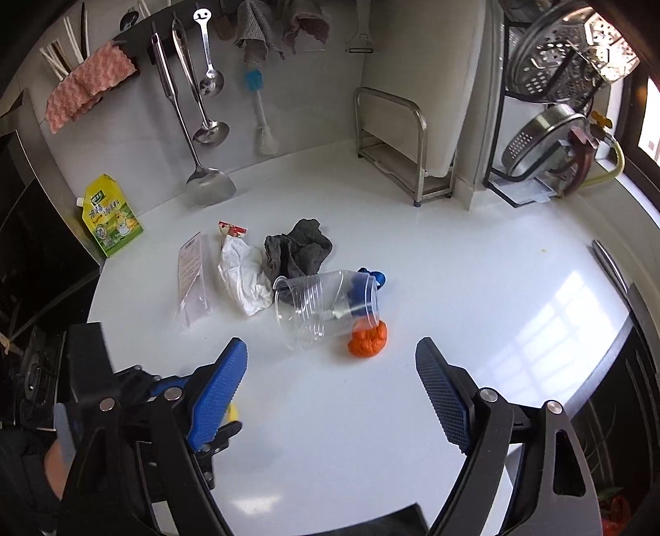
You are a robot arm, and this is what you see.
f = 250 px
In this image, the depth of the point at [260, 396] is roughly 237 millimetres.
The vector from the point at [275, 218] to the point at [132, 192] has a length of 353 millimetres.
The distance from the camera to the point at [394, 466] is 182 millimetres.
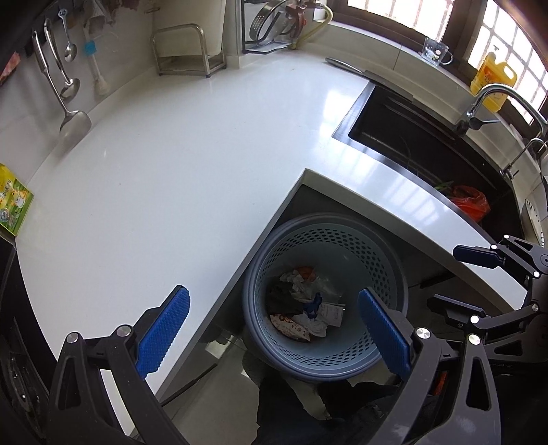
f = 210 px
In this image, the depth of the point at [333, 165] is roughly 298 millimetres.
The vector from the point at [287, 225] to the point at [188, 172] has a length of 170 millimetres.
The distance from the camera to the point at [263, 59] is 493 millimetres.
